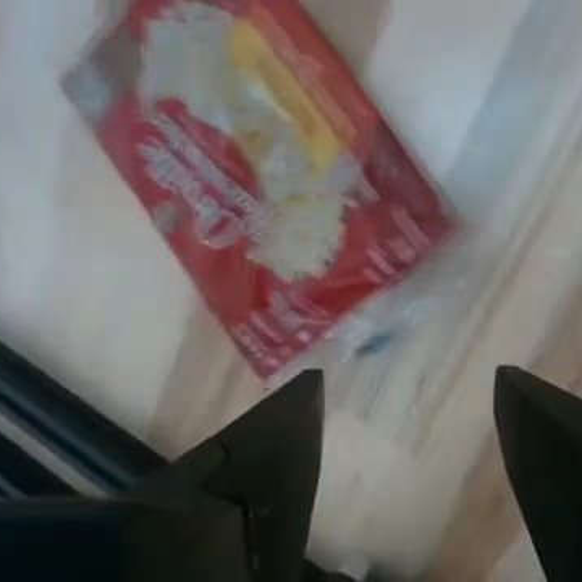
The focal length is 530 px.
(1) Determine how far the end effector tips are from the popcorn bag at column 301, row 215. Answer in centimetres.
Solution: around 11.6 centimeters
